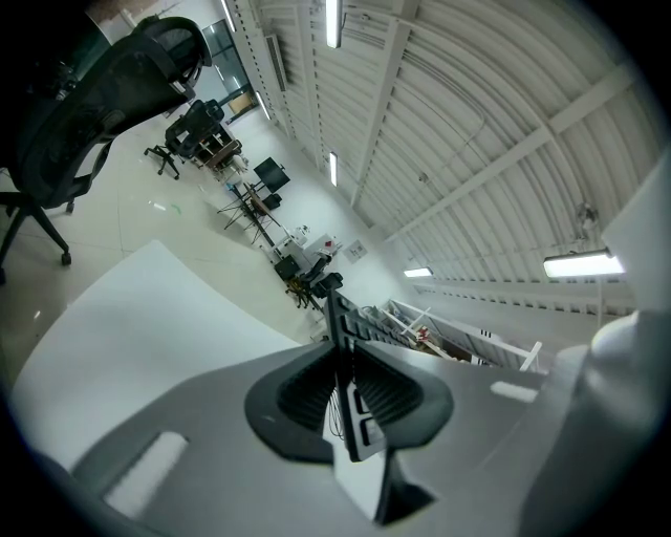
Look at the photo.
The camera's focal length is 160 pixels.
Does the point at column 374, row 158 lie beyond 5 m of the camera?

no

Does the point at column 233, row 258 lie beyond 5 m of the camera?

no

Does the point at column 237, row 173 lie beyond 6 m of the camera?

no

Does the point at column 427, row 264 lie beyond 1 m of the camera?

yes

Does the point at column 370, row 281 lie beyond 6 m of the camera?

no

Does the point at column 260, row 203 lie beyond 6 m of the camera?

no

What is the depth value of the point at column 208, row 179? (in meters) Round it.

2.7 m

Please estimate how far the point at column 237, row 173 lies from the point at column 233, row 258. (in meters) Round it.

3.3 m

